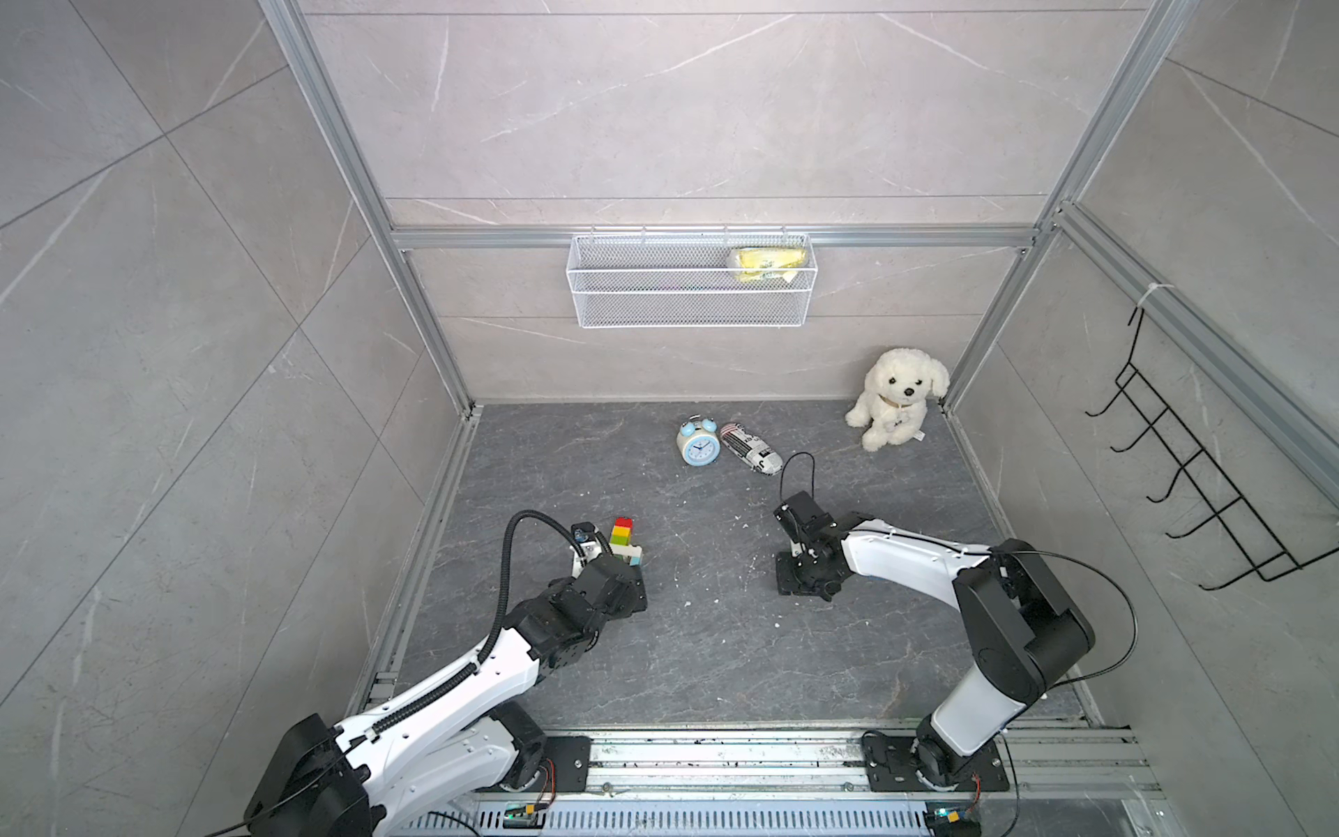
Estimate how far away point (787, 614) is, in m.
0.898
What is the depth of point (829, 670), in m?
0.842
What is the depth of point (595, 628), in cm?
63.5
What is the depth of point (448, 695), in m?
0.482
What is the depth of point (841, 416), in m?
1.196
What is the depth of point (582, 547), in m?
0.727
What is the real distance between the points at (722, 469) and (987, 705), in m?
0.647
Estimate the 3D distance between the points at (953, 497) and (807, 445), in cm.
31.7
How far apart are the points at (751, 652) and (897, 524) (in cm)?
40.1
